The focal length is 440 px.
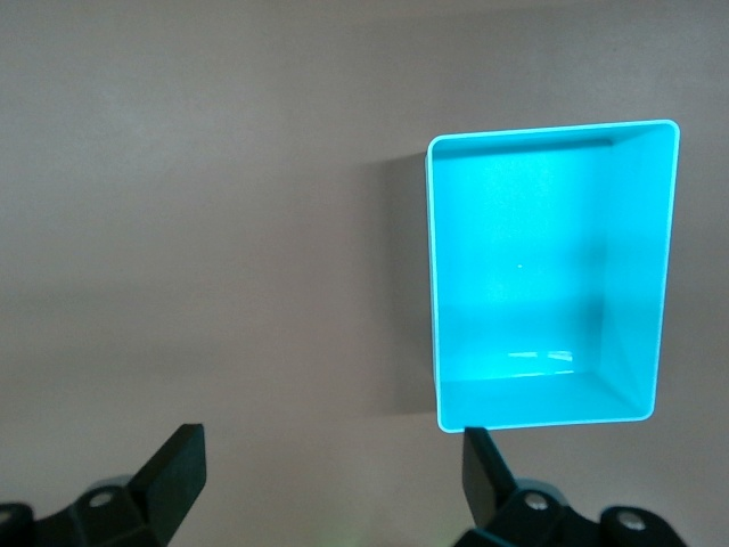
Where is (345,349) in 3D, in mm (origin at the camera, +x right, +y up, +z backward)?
(-28, -95, -568)

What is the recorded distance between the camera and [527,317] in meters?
0.557

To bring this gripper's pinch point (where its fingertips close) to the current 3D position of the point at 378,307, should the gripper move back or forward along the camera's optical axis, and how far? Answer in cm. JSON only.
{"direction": "forward", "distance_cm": 39.2}

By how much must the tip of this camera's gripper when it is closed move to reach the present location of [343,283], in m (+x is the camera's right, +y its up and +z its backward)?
(-0.019, 0.050, -0.385)

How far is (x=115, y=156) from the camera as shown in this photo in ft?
1.703

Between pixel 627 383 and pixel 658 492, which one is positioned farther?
pixel 658 492

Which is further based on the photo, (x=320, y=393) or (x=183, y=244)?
(x=320, y=393)

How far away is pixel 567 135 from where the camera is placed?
0.458 meters

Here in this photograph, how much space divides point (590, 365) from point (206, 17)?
624mm

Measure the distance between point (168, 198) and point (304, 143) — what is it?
7.06 inches

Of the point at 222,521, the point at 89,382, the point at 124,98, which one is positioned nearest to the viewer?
the point at 124,98

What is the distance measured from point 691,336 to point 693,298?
0.168 feet

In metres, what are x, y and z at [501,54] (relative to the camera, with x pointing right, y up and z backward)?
(0.150, 0.247, -0.489)

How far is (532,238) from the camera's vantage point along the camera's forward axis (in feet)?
1.756

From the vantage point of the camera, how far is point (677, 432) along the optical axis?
22.96 inches

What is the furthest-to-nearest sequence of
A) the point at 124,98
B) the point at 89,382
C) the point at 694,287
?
1. the point at 89,382
2. the point at 694,287
3. the point at 124,98

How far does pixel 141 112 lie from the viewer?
508 millimetres

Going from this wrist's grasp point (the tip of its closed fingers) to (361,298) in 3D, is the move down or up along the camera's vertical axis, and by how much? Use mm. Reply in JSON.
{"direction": "up", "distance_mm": 31}

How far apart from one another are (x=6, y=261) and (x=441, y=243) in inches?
21.45

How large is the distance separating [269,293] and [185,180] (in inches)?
6.62

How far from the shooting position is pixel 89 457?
0.607 meters

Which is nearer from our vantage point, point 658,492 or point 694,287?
point 694,287

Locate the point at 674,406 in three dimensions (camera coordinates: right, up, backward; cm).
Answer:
(40.6, -17.3, -57.6)

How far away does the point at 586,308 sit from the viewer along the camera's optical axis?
1.812 ft

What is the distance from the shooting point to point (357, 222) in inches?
20.97

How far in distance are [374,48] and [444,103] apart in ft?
0.326

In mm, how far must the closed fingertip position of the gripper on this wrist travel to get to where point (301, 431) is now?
463
